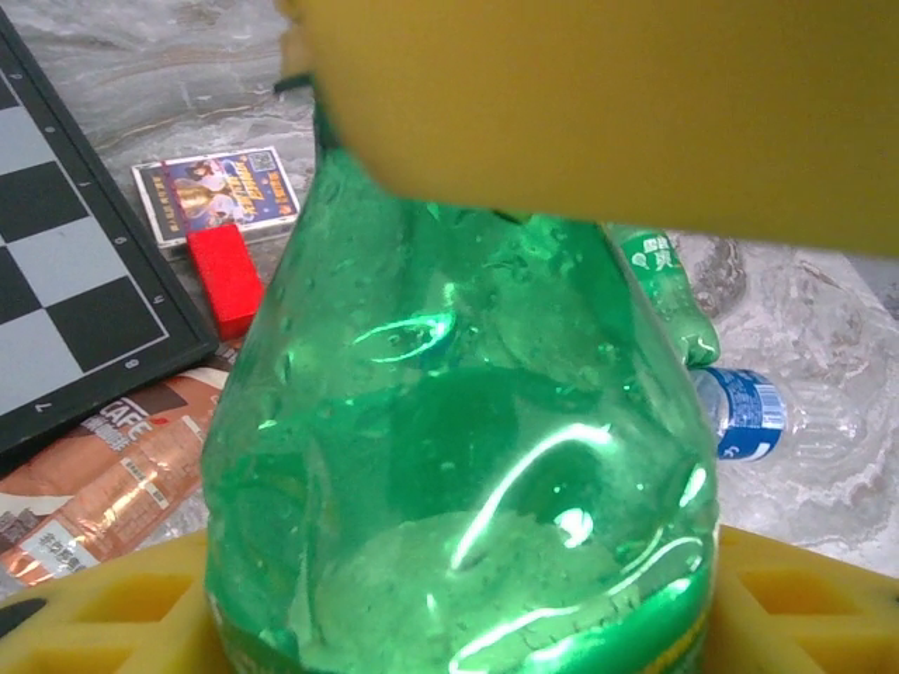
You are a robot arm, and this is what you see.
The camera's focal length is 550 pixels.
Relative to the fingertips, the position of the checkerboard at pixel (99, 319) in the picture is higher.
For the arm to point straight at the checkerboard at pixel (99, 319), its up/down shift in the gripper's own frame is 0.037 metres down.
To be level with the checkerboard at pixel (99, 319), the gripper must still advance 0.177 metres.
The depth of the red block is 0.311 metres.
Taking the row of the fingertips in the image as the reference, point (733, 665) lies below it.
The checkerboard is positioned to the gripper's left.
